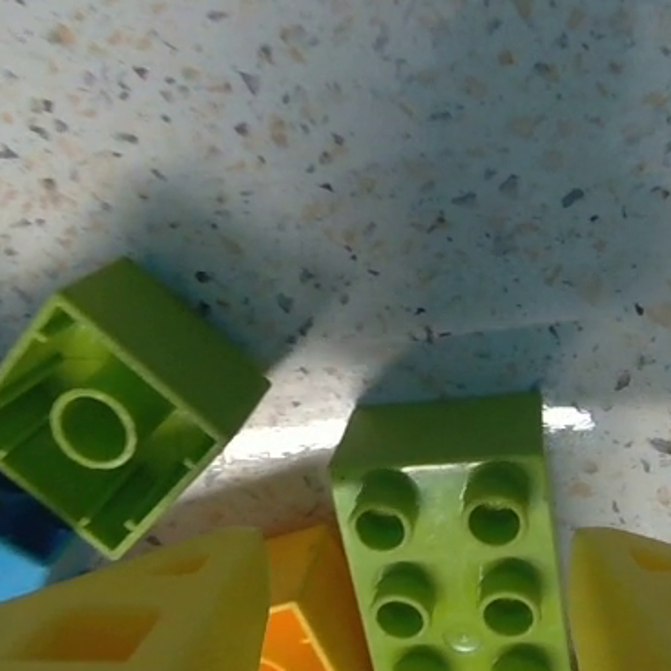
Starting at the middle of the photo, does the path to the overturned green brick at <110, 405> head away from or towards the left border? Towards.
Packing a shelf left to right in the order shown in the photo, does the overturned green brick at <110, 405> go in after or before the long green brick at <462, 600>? Before.
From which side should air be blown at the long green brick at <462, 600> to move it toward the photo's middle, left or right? Right.
